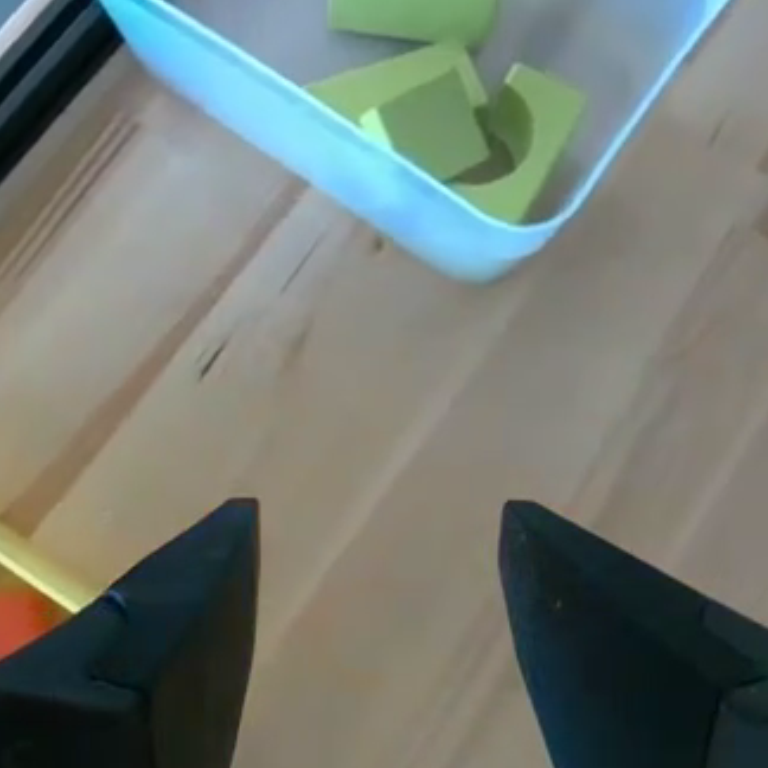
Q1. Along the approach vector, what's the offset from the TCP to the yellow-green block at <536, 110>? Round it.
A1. 7 inches

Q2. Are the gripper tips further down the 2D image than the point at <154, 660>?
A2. no

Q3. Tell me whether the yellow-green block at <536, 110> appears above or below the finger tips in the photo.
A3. above

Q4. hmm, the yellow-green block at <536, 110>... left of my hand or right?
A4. right

